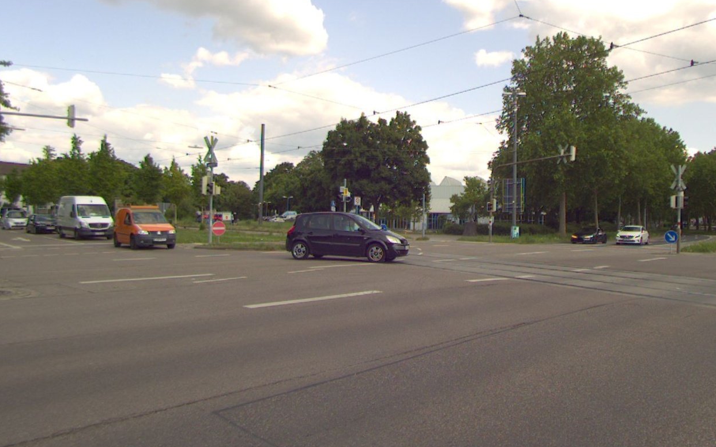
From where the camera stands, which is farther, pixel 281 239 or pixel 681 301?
pixel 281 239

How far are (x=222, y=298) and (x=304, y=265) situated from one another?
5.85m

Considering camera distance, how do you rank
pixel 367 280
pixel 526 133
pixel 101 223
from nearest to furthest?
pixel 367 280 → pixel 101 223 → pixel 526 133

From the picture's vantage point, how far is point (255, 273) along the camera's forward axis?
13.3m

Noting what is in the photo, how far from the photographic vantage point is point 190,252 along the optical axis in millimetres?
20634

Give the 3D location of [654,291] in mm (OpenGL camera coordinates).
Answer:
(6030, -1320, -11276)

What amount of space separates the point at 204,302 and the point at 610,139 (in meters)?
44.7

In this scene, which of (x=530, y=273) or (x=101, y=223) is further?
(x=101, y=223)

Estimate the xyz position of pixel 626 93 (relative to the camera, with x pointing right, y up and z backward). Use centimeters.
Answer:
(2451, 1141, -5002)

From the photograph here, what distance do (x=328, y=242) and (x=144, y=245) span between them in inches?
385

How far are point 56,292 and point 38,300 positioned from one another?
81 centimetres

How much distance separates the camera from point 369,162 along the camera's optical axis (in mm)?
57926

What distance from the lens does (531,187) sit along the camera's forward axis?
6040 centimetres

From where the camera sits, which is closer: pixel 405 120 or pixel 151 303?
pixel 151 303

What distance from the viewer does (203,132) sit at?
93.2 feet

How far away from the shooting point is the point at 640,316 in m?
7.95

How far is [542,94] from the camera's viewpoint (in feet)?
164

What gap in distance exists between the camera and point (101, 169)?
138 ft

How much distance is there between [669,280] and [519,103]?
130 ft

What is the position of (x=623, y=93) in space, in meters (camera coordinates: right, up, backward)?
(24.11, 11.38, -49.96)

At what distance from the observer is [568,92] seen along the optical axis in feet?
160

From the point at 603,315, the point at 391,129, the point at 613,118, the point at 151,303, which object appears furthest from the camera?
the point at 391,129

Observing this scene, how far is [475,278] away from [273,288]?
4569 mm
